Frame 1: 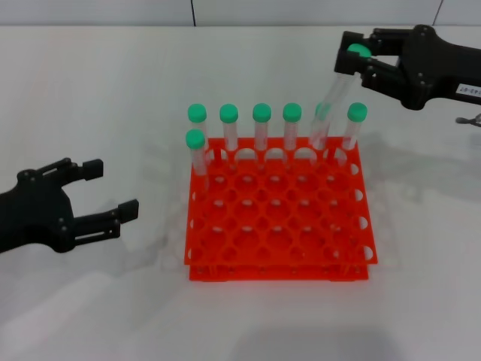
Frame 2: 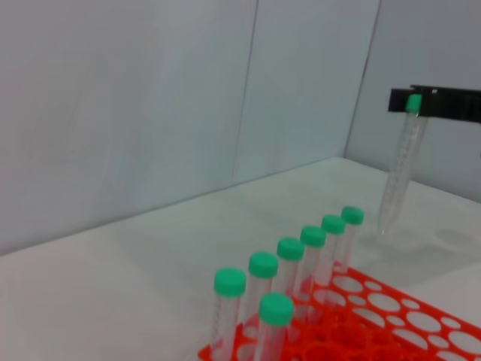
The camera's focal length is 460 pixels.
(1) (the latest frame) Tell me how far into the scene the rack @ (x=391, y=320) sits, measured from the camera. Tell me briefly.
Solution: 40.4 cm.
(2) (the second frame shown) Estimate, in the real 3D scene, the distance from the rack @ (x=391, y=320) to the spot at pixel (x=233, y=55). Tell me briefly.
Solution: About 41.8 cm.
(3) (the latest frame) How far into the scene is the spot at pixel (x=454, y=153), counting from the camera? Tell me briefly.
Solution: I'd say 89.0 cm.
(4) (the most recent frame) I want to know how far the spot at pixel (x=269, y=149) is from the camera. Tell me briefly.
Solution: Somewhere near 81.3 cm.
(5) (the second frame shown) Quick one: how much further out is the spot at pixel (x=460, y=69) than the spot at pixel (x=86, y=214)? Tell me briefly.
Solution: About 28.6 cm further away.
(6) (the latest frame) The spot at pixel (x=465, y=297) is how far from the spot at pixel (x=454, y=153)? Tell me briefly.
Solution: Somewhere around 41.7 cm.
